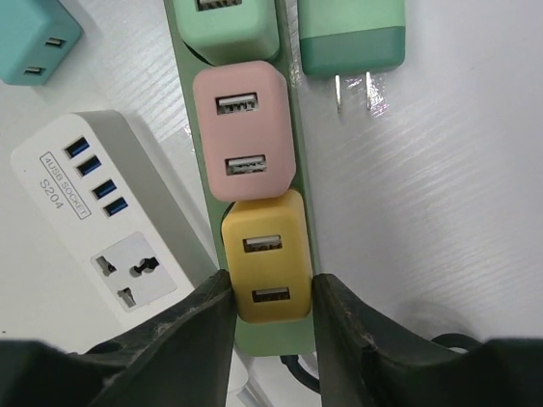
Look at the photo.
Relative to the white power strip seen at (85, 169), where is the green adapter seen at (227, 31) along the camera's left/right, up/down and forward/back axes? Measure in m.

0.076 right, then 0.026 up, then 0.072 back

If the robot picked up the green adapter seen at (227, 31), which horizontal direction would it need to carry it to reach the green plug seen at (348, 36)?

right

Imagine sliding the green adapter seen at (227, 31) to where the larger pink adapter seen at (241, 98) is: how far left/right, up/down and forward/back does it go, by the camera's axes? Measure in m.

0.003 right, then 0.016 down, then 0.006 forward

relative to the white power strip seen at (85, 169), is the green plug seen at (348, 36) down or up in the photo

up

